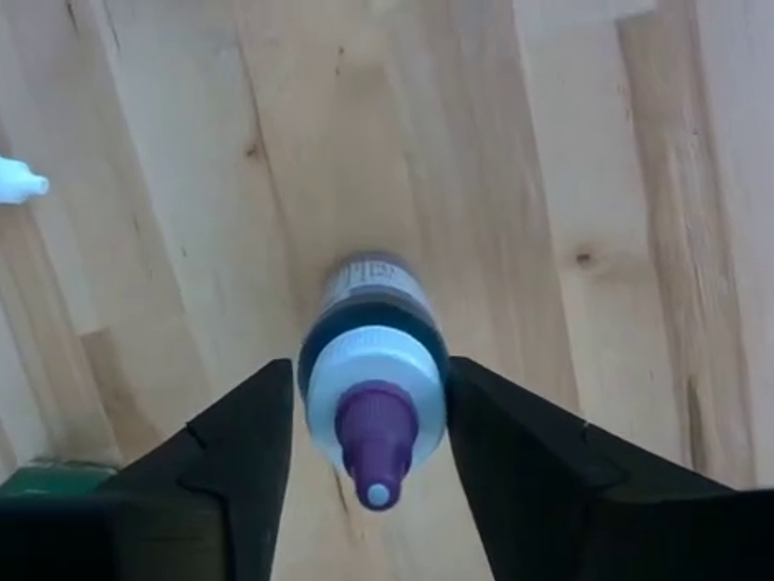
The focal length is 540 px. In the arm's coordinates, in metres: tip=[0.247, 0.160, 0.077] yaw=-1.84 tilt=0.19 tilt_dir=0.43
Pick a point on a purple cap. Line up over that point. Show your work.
Purple cap: at (374, 412)
Where the gripper would land: (381, 388)
Offset right in the image ≈ 0.000 m
Offset up in the image ≈ 0.005 m (as if seen from straight overhead; perspective puts the point's pixel below the landing spot)
Image right, in the arm's axes = (cos(yaw), sin(yaw)) = (cos(-1.84), sin(-1.84)) = (-0.266, -0.964)
Image up, in the arm's axes = (-sin(yaw), cos(yaw)) = (0.964, -0.266)
Move = offset right × image right + offset up × image up = 0.000 × (-0.266, -0.964) + 0.005 × (0.964, -0.266) = (0.005, -0.001) m
New position = tip + move = (0.247, 0.160) + (0.005, -0.001) = (0.252, 0.159) m
Length of the move = √(0.005² + (-0.001)²) = 0.005 m
Lined up before moving (within 0.02 m)? 0.005 < 0.02, so yes
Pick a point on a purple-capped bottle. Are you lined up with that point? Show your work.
Purple-capped bottle: at (374, 348)
Where the gripper would land: (381, 388)
Offset right in the image ≈ -0.001 m
Offset up in the image ≈ 0.013 m
Image right, in the arm's axes = (cos(yaw), sin(yaw)) = (cos(-1.84), sin(-1.84)) = (-0.266, -0.964)
Image up, in the arm's axes = (-sin(yaw), cos(yaw)) = (0.964, -0.266)
Move = offset right × image right + offset up × image up = -0.001 × (-0.266, -0.964) + 0.013 × (0.964, -0.266) = (0.013, -0.002) m
New position = tip + move = (0.247, 0.160) + (0.013, -0.002) = (0.260, 0.158) m
Length of the move = √(0.013² + (-0.002)²) = 0.013 m
Lined up (within 0.02 m)? 0.013 < 0.02, so yes
